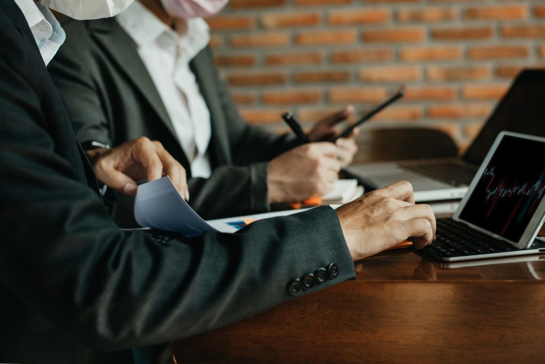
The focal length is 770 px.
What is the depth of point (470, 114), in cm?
260.6
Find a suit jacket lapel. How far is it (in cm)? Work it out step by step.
Position in the image: (129, 64)
Endpoints: (99, 19), (177, 138)
Apparent span = √((177 - 99)² + (138 - 19)²) = 142 px
Actual span ≈ 33.5 cm
Distance from the camera = focal length × actual span / apparent span = 770 × 33.5 / 142 = 181.7 cm
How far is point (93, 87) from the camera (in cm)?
178.0
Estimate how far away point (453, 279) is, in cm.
116.0
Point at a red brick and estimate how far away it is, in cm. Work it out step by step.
Position in the image: (362, 55)
Endpoints: (331, 57), (393, 54)
Apparent span = √((393 - 331)² + (57 - 54)²) = 62 px
Actual span ≈ 20.7 cm
Distance from the camera = focal length × actual span / apparent span = 770 × 20.7 / 62 = 257.1 cm
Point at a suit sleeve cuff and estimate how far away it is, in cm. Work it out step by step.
Position in the image: (259, 187)
Endpoints: (258, 163), (259, 211)
Apparent span = √((259 - 258)² + (211 - 163)²) = 48 px
Actual span ≈ 9.4 cm
Distance from the camera = focal length × actual span / apparent span = 770 × 9.4 / 48 = 150.8 cm
